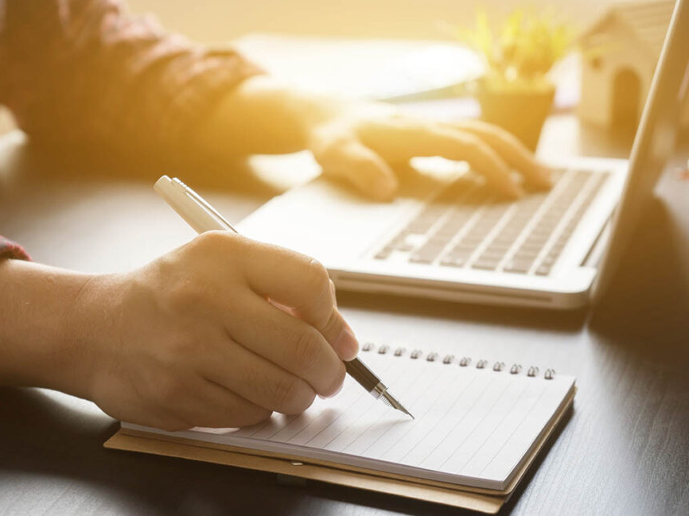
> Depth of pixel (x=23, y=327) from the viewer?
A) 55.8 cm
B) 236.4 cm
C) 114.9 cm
A
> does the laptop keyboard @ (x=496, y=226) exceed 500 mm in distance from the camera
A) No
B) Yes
B
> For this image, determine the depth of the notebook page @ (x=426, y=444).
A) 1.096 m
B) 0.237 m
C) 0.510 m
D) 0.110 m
C
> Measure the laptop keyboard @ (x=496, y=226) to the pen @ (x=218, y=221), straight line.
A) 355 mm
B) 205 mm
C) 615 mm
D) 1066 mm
B
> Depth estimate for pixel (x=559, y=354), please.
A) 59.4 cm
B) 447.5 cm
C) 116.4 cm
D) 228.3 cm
A
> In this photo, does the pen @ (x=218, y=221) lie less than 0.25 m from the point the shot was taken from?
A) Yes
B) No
B
